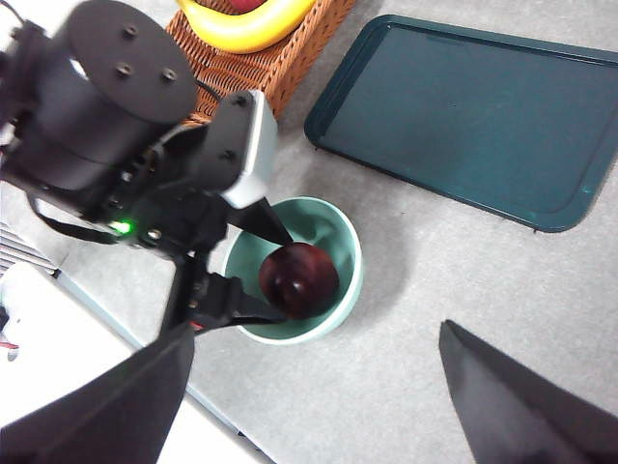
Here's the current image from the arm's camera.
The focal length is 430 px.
Q1. Where's the plum relative to the claw, left or right?
A1. Left

Q2. Can you tell how far the plum is from the camera?
A2. 32.6 cm

